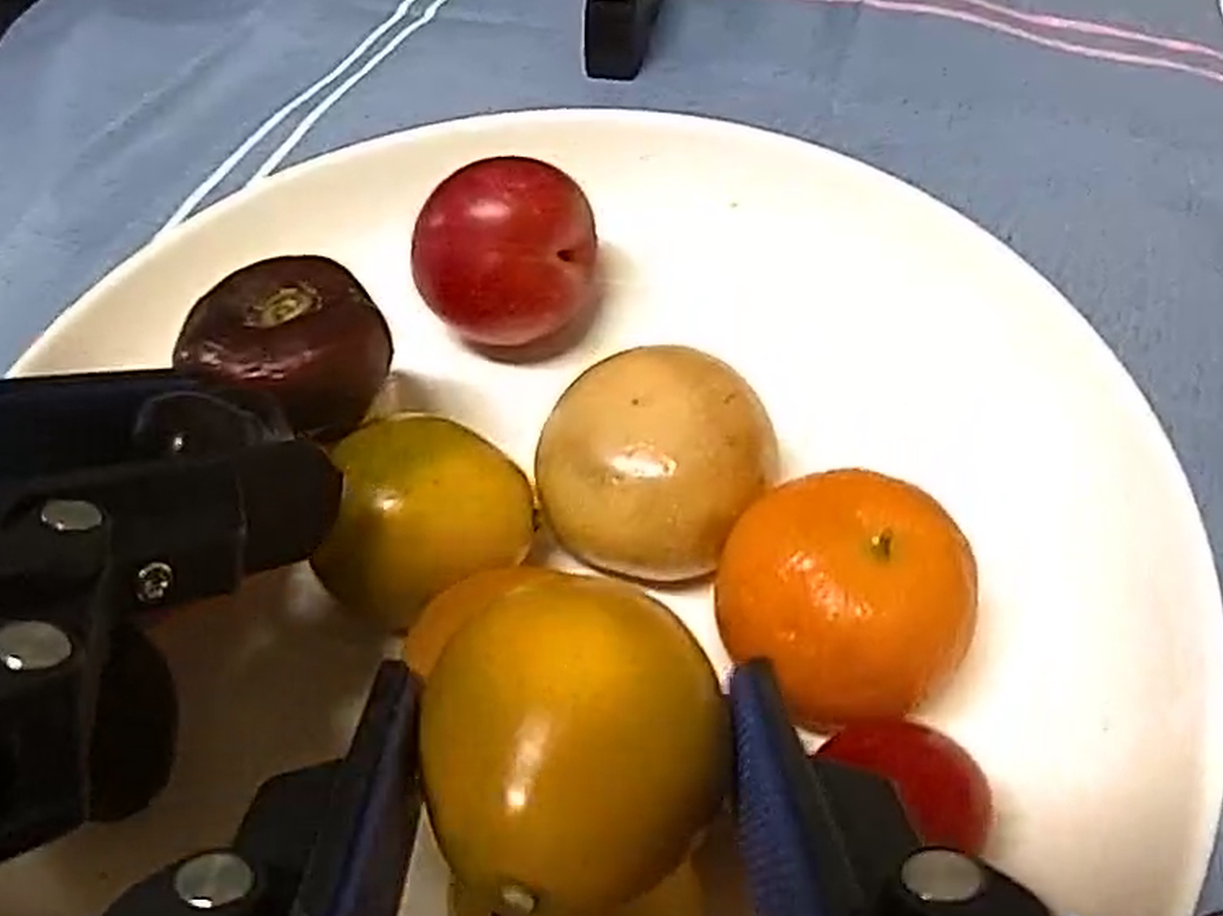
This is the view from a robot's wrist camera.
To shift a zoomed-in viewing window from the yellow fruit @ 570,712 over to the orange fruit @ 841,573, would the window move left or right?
Right.
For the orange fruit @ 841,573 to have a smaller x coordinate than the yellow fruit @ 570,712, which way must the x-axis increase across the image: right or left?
Left.
